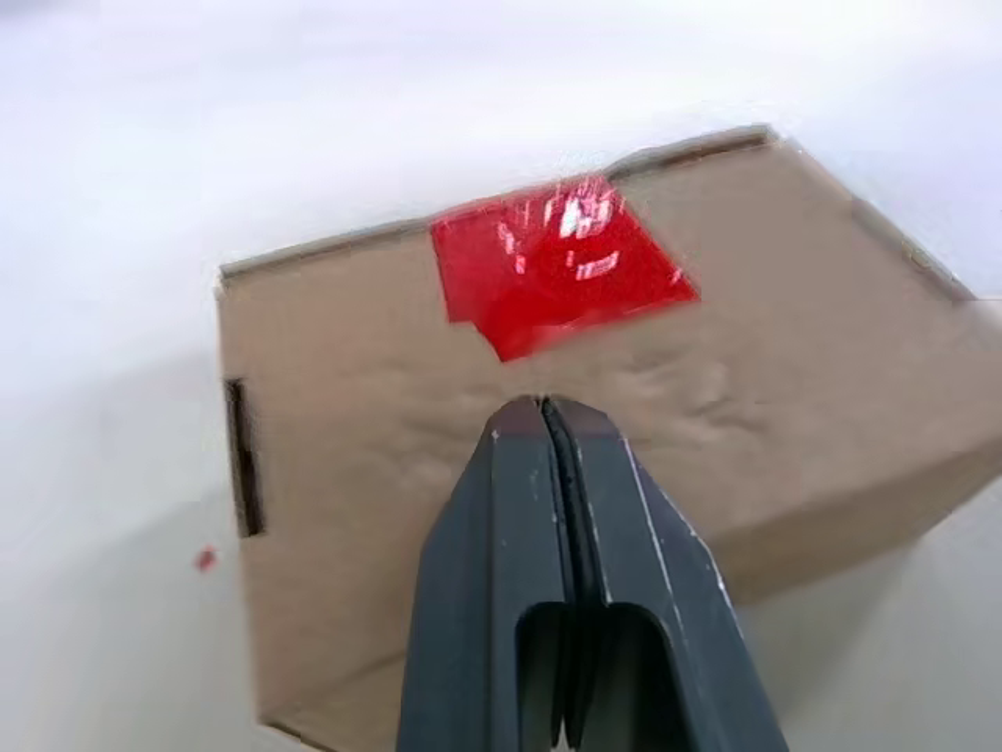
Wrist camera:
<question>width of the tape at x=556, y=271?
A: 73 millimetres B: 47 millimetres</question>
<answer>B</answer>
